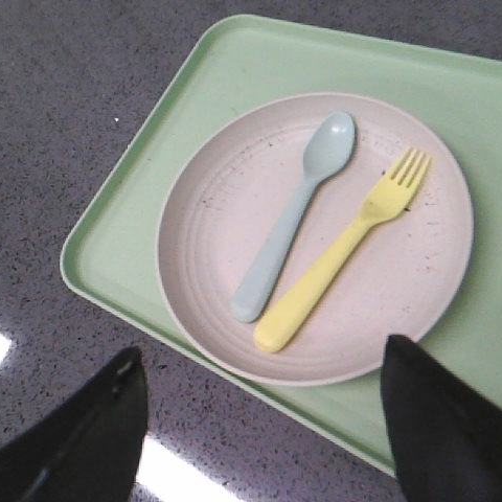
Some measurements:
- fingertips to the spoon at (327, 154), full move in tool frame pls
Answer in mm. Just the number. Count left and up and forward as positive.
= [-43, 1, 253]
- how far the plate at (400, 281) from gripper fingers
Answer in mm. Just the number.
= 216
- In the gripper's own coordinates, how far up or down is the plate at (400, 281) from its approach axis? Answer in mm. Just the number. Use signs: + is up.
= -64
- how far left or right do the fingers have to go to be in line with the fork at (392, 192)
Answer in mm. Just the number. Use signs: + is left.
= -82
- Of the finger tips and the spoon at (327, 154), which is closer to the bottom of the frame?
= the finger tips
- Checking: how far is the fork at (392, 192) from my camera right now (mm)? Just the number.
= 335
